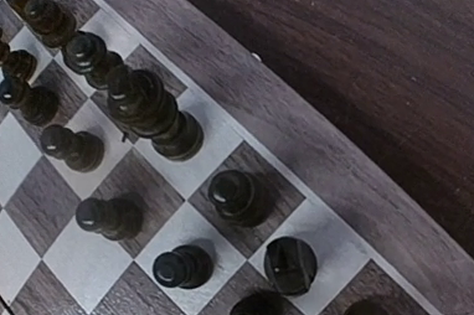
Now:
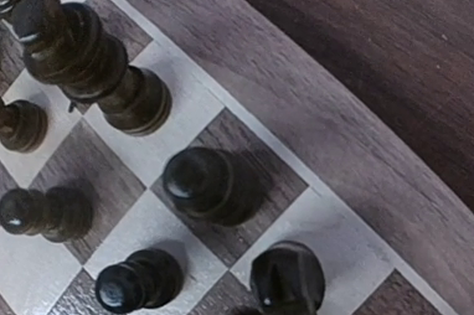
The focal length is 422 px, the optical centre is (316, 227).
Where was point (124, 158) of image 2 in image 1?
[167, 177]
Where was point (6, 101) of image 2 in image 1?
[73, 132]
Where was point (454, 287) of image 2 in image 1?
[417, 272]
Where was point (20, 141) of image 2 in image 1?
[83, 164]
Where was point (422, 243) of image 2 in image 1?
[391, 239]
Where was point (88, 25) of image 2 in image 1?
[156, 87]
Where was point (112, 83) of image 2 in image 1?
[167, 125]
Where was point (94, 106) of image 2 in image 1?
[143, 137]
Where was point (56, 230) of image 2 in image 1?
[116, 230]
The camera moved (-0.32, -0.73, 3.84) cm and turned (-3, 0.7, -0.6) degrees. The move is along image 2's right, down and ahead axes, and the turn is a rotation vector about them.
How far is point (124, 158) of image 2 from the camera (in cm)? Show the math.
Same point in image 1: (167, 177)
Lens distortion: too large to triangulate
Estimated depth: about 10.5 cm
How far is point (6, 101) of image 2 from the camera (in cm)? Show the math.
Same point in image 1: (73, 132)
Lens distortion: too large to triangulate
Estimated depth: about 10.4 cm
